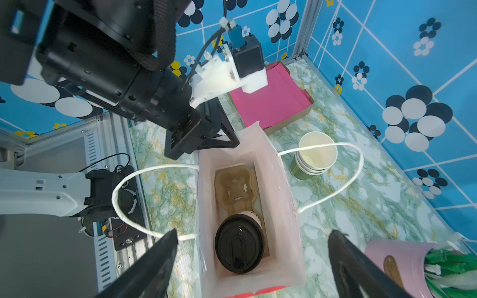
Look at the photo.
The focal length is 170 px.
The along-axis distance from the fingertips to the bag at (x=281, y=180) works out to 12 centimeters.
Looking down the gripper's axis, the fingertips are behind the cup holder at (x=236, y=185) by 31 centimeters.
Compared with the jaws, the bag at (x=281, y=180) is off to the right.
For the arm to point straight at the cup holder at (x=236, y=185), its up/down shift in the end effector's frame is 22 centimeters down.
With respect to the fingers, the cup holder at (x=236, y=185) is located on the left.
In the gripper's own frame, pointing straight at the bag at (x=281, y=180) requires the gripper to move down.
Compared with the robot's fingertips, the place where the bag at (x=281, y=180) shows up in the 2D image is higher.
